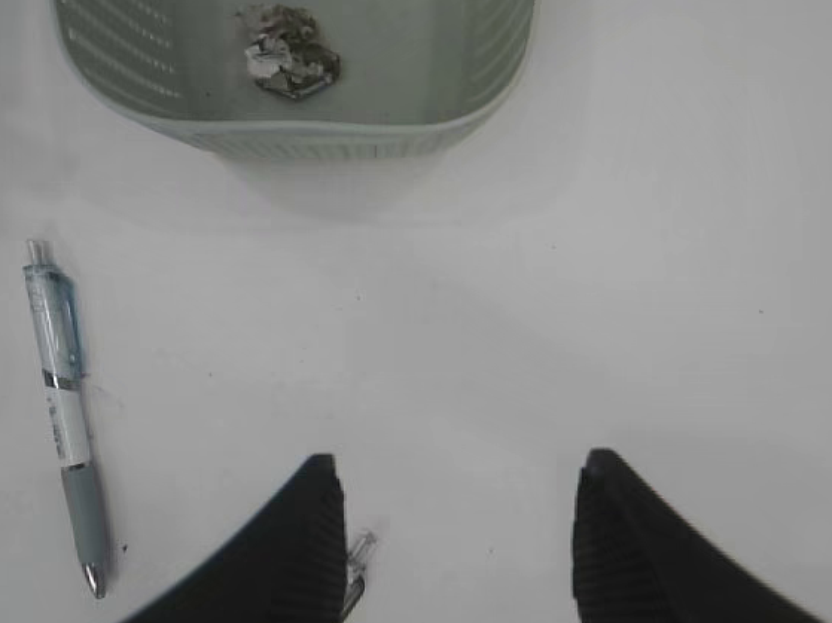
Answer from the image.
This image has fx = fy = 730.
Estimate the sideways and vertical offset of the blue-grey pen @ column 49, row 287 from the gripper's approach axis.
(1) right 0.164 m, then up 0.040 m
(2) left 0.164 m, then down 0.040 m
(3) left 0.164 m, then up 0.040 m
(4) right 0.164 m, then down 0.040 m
2

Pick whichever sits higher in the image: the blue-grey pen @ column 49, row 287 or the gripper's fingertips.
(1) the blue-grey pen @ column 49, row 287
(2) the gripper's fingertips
1

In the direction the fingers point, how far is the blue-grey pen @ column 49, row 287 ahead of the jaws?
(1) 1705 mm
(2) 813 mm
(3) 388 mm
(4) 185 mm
4

